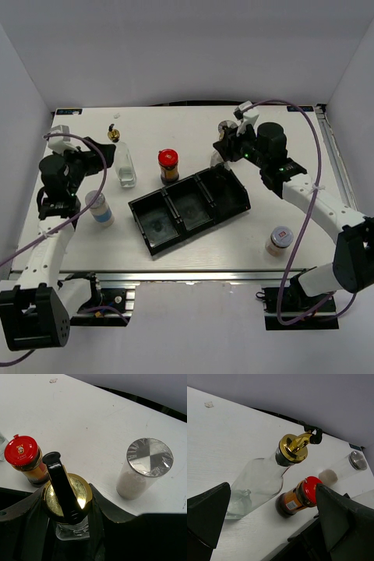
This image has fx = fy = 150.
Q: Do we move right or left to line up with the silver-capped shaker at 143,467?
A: Right.
